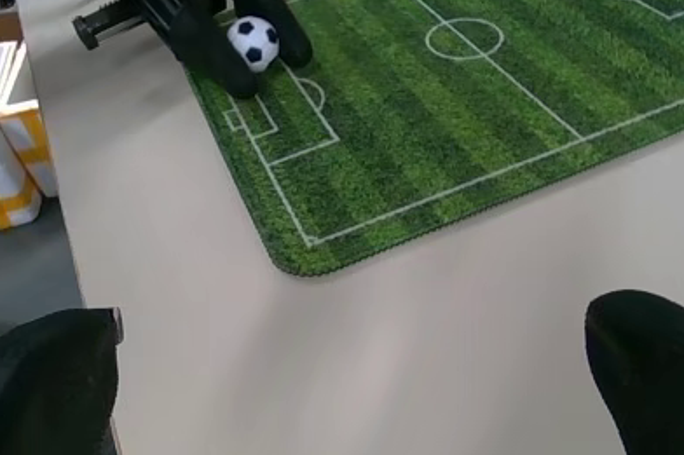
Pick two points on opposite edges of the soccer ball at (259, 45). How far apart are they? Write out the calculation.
True span ≈ 2.2 cm
Opposite edges: (239, 20), (271, 61)
Apparent span = √((271 - 239)² + (61 - 20)²) = 52 px
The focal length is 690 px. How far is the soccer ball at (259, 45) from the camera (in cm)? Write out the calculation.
Depth = focal length × true span / apparent span = 690 × 2.2 / 52 = 29.2 cm
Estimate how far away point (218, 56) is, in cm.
28.2
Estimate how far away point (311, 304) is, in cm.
21.1
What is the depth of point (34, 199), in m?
1.298
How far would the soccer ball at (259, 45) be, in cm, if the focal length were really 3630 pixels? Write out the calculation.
Depth = focal length × true span / apparent span = 3630 × 2.2 / 52 = 153.6 cm
